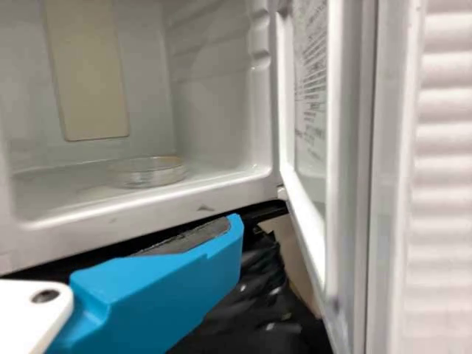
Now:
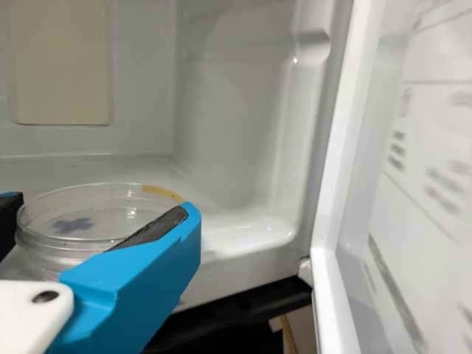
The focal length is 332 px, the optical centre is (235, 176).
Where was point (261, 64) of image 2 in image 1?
[233, 75]
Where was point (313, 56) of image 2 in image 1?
[262, 65]
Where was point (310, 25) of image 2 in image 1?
[257, 48]
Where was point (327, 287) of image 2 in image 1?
[289, 180]
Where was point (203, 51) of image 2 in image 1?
[191, 74]
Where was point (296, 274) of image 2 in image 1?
[276, 197]
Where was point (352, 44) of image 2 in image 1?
[279, 55]
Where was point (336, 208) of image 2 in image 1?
[288, 143]
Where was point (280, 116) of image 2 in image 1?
[250, 103]
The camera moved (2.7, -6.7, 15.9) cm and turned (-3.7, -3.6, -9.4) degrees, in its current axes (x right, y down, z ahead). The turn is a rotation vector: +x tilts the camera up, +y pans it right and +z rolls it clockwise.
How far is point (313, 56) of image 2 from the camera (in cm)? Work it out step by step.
In image 1: (262, 65)
Lens distortion: small
With the camera's turn undone = (262, 65) rotated by (3.7, 3.6, 9.4) degrees = (304, 47)
Disparity in x = 304 - 313 = -9 px, too small to triangulate
Depth by eye ~ 21.9 cm
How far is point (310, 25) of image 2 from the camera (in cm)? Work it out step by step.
In image 1: (257, 48)
Lens distortion: small
With the camera's turn undone = (257, 48) rotated by (3.7, 3.6, 9.4) degrees = (302, 29)
Disparity in x = 302 - 310 = -8 px, too small to triangulate
Depth by eye ~ 22.0 cm
